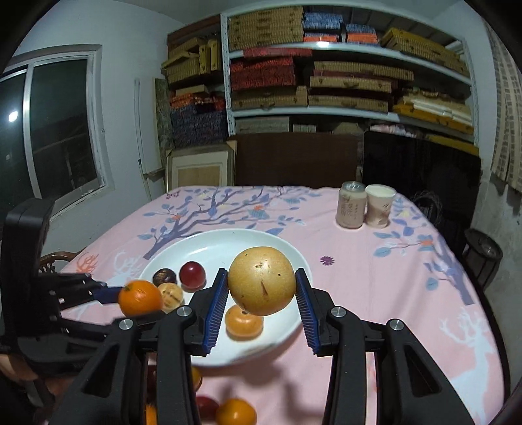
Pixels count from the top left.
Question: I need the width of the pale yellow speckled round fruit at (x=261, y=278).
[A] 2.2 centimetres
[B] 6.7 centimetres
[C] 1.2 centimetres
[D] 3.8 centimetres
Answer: [D]

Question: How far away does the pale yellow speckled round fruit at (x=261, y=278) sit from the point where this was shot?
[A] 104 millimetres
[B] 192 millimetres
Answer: [A]

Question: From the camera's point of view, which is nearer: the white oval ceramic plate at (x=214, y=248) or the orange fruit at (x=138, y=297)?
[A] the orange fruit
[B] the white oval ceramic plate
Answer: [A]

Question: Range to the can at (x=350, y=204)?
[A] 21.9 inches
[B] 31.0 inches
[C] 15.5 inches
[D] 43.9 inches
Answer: [C]

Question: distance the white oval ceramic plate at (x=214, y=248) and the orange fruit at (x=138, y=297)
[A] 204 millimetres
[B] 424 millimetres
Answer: [A]

